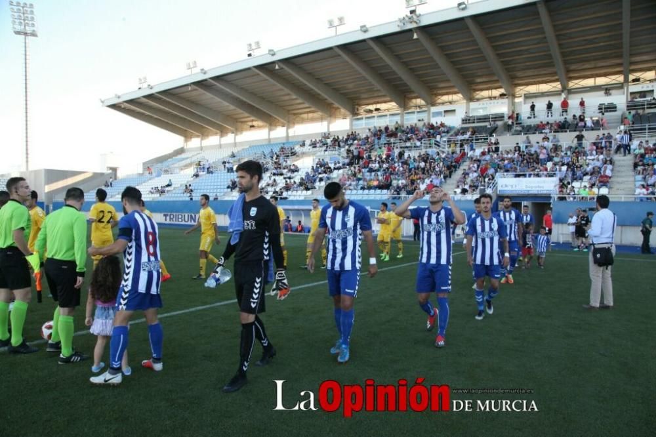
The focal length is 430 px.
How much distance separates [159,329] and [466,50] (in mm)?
29144

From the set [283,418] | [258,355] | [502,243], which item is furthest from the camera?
[502,243]

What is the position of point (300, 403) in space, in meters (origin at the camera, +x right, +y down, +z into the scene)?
(-0.24, 1.62, 3.79)

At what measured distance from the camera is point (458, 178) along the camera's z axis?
24297 millimetres

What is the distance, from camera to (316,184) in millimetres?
30266

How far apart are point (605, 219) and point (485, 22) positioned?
73.0 ft

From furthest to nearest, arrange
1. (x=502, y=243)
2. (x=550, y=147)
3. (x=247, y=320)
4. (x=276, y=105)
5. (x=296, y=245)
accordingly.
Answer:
(x=276, y=105), (x=550, y=147), (x=296, y=245), (x=502, y=243), (x=247, y=320)

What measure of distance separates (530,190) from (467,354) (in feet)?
58.5

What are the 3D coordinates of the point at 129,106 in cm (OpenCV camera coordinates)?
(-2106, -1187, 4578)

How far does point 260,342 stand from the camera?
479cm

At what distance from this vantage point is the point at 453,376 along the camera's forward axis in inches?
173

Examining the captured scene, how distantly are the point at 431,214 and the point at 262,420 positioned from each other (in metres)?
3.45

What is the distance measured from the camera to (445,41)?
28.0m

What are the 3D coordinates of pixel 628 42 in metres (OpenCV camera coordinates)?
(17.04, -9.98, 24.44)

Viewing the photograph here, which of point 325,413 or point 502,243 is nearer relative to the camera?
point 325,413

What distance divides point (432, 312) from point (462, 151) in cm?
2326

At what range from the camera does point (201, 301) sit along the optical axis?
7926 mm

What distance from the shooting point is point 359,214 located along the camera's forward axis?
5160 mm

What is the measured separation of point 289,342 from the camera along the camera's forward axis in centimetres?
552

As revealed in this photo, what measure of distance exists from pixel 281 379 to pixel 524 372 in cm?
254

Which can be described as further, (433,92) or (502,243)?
(433,92)

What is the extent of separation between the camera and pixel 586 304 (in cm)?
786

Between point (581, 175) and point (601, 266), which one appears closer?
point (601, 266)
